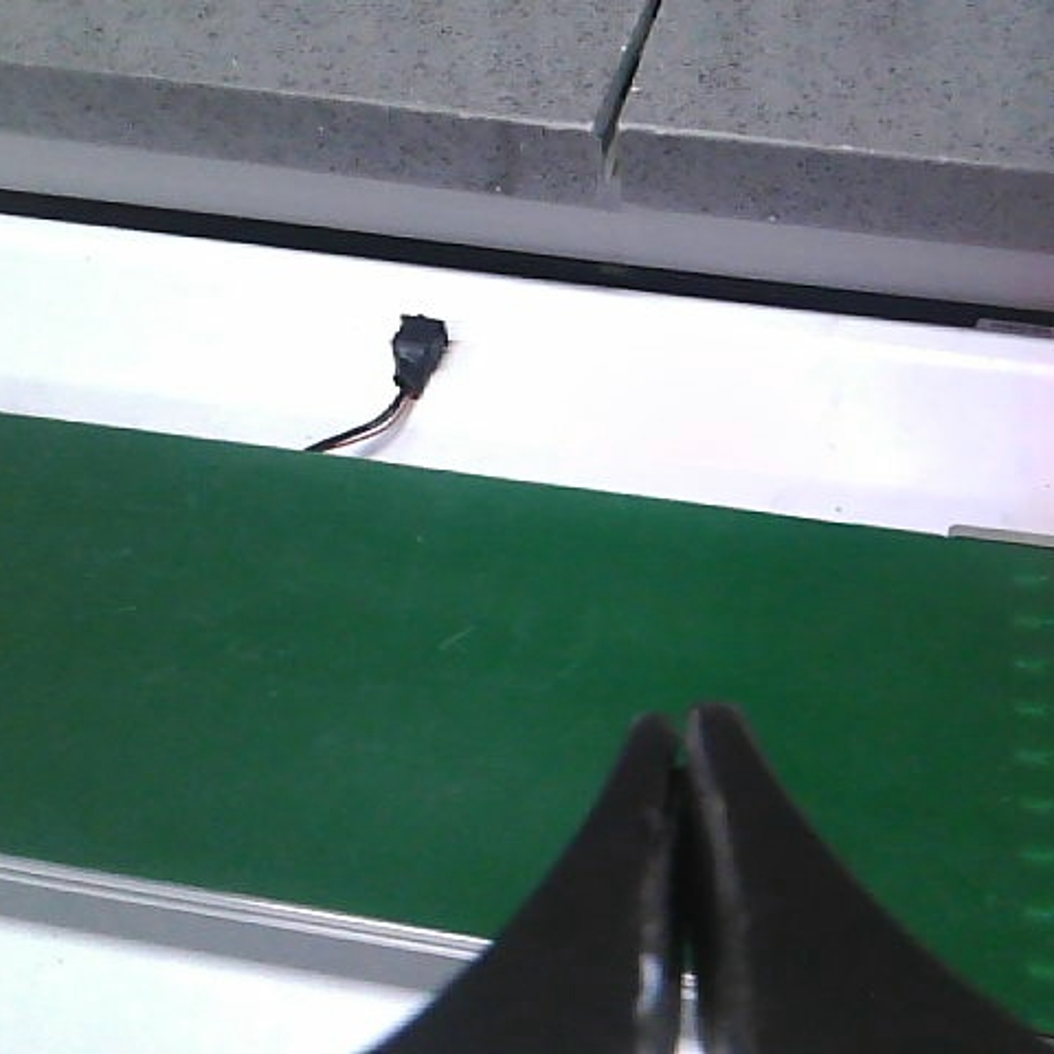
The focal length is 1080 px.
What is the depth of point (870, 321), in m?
0.518
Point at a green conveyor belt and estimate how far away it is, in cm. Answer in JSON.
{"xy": [332, 681], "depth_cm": 32.5}
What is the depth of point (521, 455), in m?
0.467
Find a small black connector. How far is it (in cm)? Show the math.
Pixel: (420, 341)
Endpoints: (399, 388), (430, 320)
Span in pixels = √((430 - 399)² + (388 - 320)²) = 75 px
Actual span ≈ 3.6 cm
Depth = focal length · actual span / span in pixels = 1080 · 3.6 / 75 = 51.8 cm
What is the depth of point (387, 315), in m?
0.521
